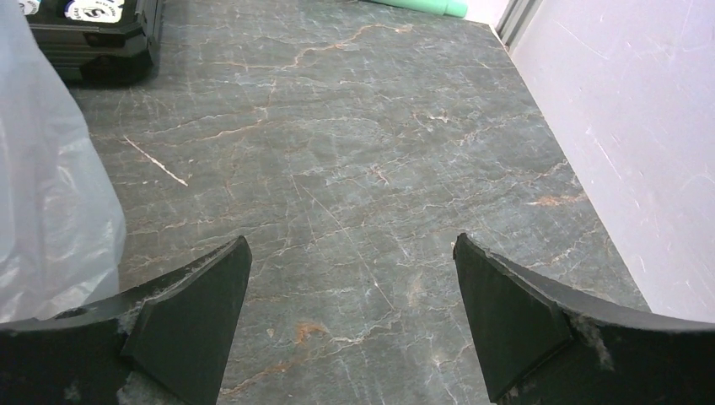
The range from the camera to the spot at (x=462, y=256) is 14.2 centimeters.
The z-distance from the camera to the spot at (x=369, y=171) is 30.0 centimeters.
The spot at (x=586, y=286) lies at roughly 27.4 centimeters from the camera.
From the spot at (x=679, y=270) to the spot at (x=586, y=286) it is 9.1 centimeters.
